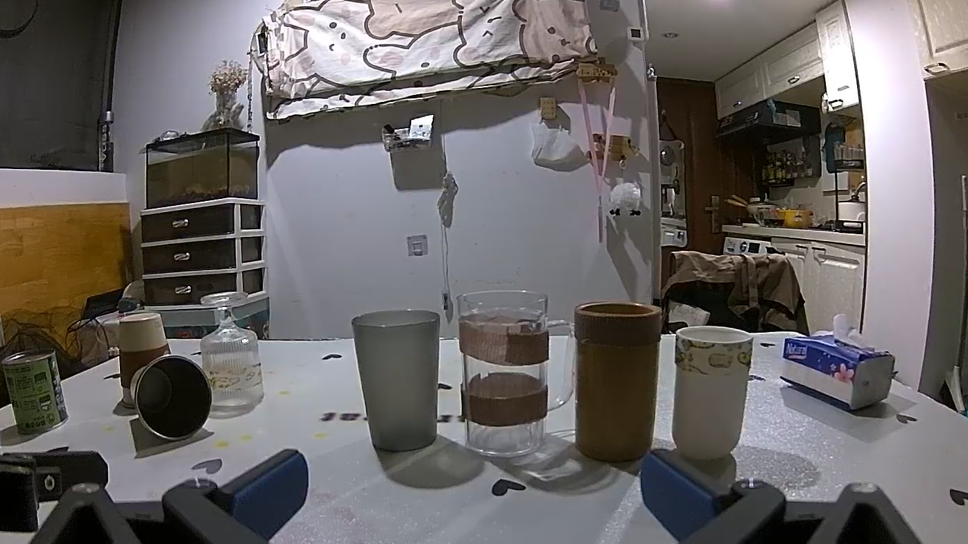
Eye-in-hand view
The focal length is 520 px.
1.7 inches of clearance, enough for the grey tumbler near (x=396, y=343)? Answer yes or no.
No

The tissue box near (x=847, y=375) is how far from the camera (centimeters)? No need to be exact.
About 43 centimeters from the camera.

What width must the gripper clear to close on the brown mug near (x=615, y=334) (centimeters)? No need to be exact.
I'd put it at 6 centimeters.

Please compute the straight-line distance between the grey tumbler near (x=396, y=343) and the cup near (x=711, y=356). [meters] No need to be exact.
Looks like 0.24 meters.

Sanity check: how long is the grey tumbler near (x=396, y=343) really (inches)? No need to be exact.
I'd say 5 inches.

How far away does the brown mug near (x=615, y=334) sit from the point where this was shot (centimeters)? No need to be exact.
The brown mug near (x=615, y=334) sits about 38 centimeters away.

